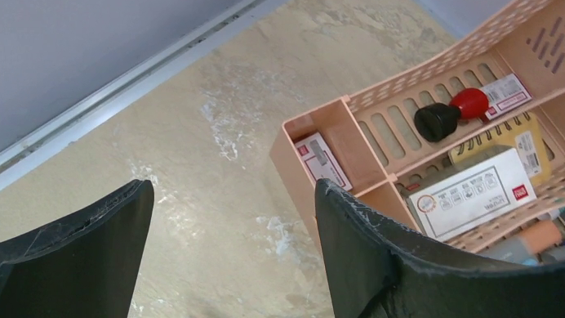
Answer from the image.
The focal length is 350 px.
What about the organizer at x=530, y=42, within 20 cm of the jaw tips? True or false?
False
